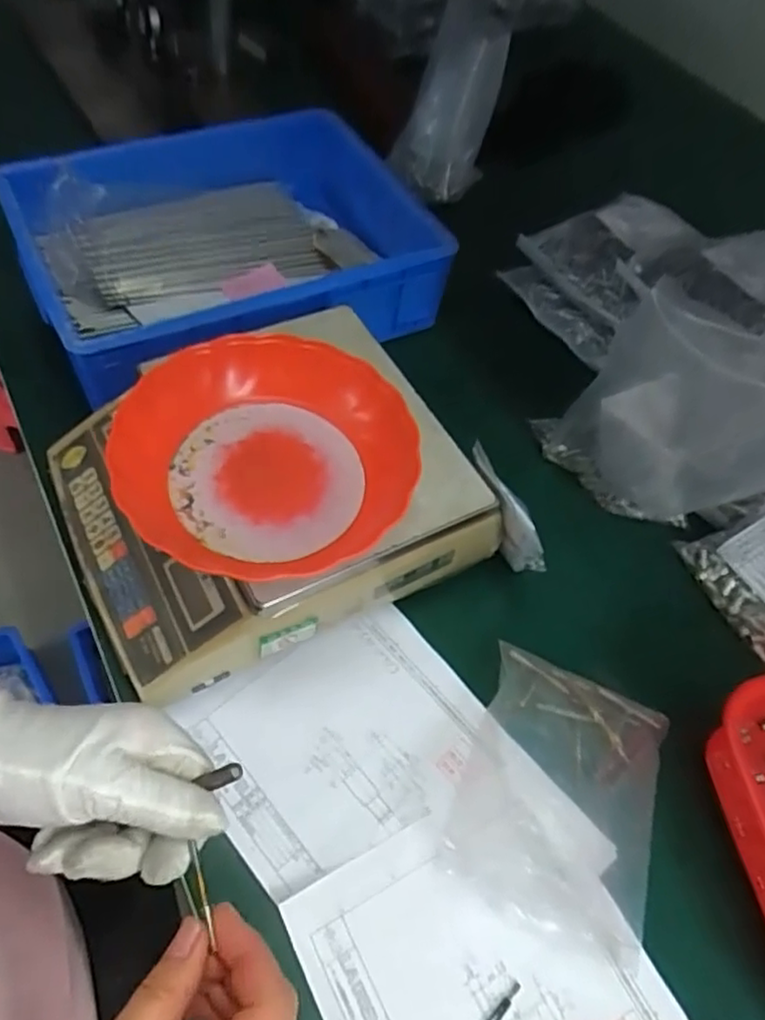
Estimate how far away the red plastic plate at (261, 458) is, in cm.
48.9
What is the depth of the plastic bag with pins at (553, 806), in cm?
49.5
